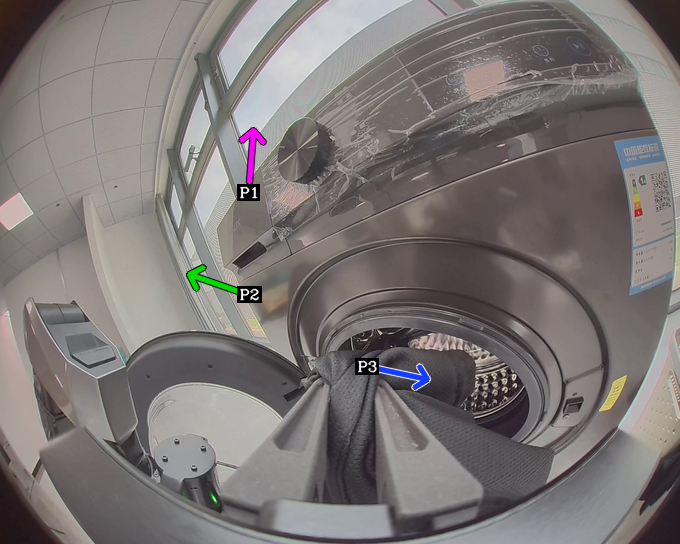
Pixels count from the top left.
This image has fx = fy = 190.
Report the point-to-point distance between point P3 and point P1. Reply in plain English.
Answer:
They're about 1.566 m apart.
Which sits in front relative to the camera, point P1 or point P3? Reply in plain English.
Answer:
That's point P3.
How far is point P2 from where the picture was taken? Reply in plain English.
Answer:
2.858 m.
